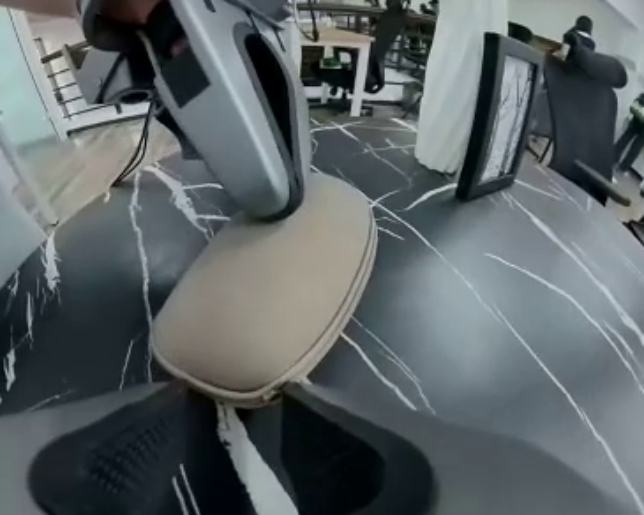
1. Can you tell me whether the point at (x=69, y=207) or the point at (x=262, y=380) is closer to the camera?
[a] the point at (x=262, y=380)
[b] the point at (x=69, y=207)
[a]
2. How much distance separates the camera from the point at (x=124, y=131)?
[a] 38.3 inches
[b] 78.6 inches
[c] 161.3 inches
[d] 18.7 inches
[b]
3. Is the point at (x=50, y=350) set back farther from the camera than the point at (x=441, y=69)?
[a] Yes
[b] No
[b]
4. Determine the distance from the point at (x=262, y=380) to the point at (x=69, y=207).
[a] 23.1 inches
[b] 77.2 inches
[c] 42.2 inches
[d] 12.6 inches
[b]
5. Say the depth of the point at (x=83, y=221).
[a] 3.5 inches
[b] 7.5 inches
[b]
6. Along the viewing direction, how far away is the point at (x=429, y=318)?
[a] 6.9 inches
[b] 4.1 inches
[a]
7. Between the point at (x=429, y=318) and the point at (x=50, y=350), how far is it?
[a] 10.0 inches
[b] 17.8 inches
[a]
